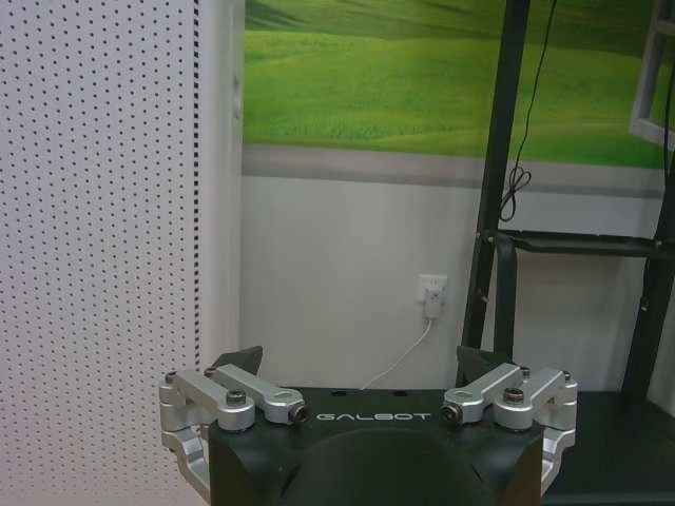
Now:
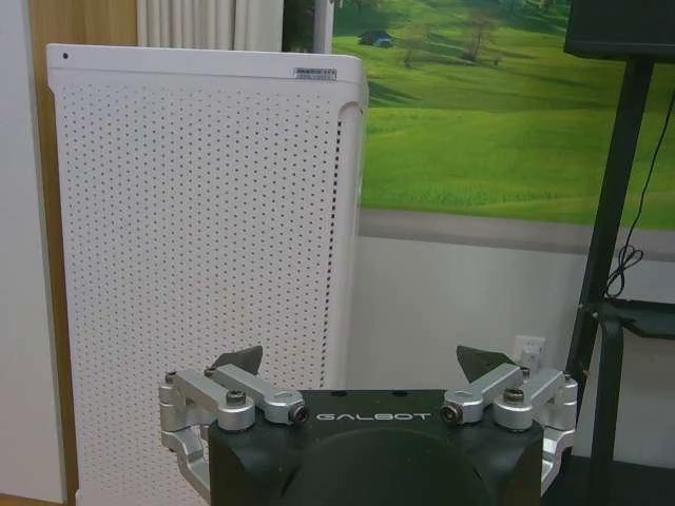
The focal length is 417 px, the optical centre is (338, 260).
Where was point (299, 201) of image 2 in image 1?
[152, 86]
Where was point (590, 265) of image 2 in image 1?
[484, 194]
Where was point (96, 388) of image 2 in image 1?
out of view
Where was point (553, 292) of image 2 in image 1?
[452, 228]
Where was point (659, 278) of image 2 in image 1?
[546, 209]
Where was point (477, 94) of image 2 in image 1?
[368, 19]
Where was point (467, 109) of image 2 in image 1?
[359, 34]
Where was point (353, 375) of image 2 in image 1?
[254, 331]
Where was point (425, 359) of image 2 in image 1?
[330, 308]
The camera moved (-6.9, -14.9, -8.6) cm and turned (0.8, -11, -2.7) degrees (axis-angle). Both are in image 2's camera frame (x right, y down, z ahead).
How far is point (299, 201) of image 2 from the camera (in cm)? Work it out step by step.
Same point in image 1: (152, 86)
Lens distortion: small
With the camera's turn undone = (152, 86) rotated by (-0.8, 11, 2.7) degrees = (250, 97)
Disparity in y = 97 − 201 = -104 px
Pixels from centre = 97 − 260 = -163 px
Depth = (focal length × move down − pixels from centre × move ahead) ÷ disparity = (417 × (-14.9) − (-163) × (-8.6)) ÷ (-104) = (-6213.3 − 1401.8) ÷ (-104) = -7615.1 ÷ (-104) = 73.2 cm
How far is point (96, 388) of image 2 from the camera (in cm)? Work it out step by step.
Same point in image 1: out of view, so can't triangulate
Depth by eye ≈ 85.9 cm
